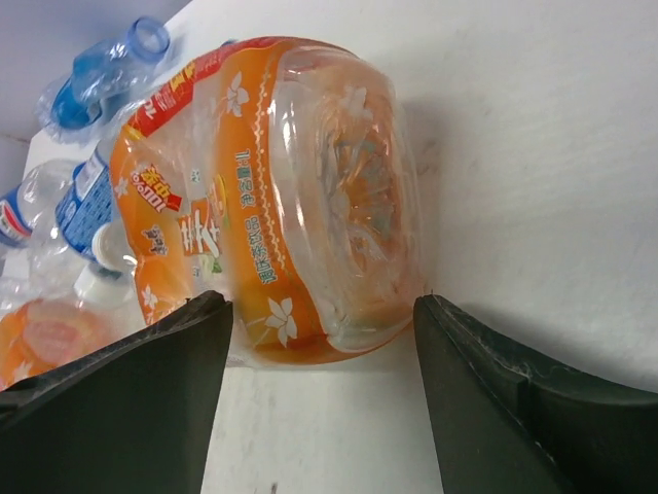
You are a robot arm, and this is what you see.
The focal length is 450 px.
Which side of the blue label at (x=6, y=225) do I nudge, right or left, so it ends up farther from the middle of the image?
right

Does `assert z(the blue label at (x=6, y=225)) <= z(the white cap at (x=103, y=287))` pass, with z the distance along the camera's optical axis?
no

Relative to the white cap at (x=103, y=287), does the blue label at (x=6, y=225) belong to the foreground or the background of the shot?
the background

Which side edge of the image, right or left, would the blue label at (x=6, y=225) reach first if pushed sideways along the shortest route out?
left

